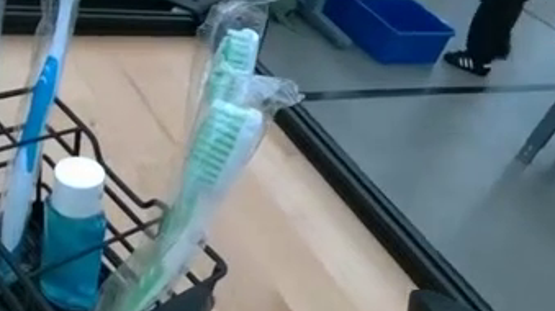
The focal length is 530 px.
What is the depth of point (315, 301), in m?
0.36
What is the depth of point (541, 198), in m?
2.35
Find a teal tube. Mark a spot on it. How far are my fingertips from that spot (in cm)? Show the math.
Where the fingertips would meet: pixel (309, 309), depth ≈ 10.9 cm
Teal tube: pixel (72, 233), depth ≈ 25.0 cm
Ahead = object depth − fingertip depth = 25.0 − 10.9 = 14.1 cm
Right of the fingertips ≈ -9.8 cm
Down from the fingertips ≈ -1.2 cm
Straight-line distance = √(ahead² + right² + down²) = √(14.1² + (-9.8)² + (-1.2)²) = 17.2 cm
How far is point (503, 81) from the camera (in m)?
3.24
